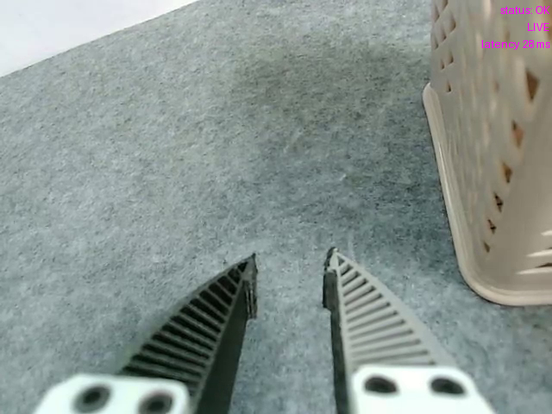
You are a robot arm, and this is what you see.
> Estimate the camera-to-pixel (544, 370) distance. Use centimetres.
14.1
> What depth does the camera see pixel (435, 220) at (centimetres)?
18.5
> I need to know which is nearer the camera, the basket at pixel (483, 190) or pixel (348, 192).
basket at pixel (483, 190)
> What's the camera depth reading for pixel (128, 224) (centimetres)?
24.4
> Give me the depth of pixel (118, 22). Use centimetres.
38.6
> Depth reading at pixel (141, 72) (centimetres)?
33.4
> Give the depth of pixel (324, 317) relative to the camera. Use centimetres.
17.6
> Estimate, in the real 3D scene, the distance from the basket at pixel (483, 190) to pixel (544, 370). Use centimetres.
7.1
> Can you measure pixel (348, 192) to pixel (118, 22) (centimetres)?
31.6
